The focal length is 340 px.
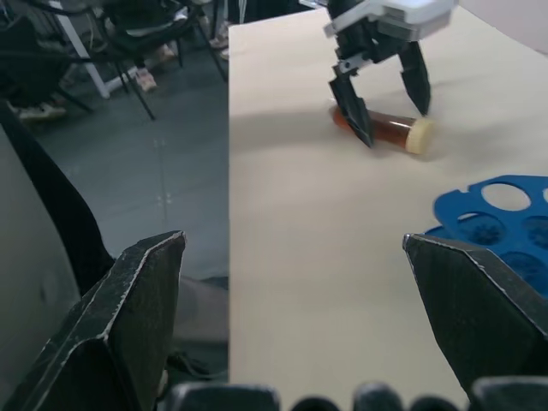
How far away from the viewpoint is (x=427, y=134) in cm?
29.9

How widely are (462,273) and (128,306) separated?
0.230 feet

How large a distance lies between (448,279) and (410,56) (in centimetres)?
29.9

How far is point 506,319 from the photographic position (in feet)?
0.205

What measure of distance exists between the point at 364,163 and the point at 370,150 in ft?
0.066

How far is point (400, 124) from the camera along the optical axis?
0.997 ft

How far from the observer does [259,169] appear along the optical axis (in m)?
0.345

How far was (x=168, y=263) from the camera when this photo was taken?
0.277ft

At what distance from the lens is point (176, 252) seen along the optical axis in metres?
0.093

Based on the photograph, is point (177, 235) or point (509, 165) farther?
point (509, 165)

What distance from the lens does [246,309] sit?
0.801 ft

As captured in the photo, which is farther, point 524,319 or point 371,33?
point 371,33

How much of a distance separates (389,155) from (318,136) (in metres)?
0.078

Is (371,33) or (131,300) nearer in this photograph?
(131,300)

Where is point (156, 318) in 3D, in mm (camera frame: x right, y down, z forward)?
(-25, 25, 73)

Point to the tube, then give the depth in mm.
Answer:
[384, 131], 315 mm

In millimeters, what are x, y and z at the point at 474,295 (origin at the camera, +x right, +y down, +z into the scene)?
(43, 19, 71)

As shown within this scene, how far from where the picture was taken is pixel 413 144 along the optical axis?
0.298 m
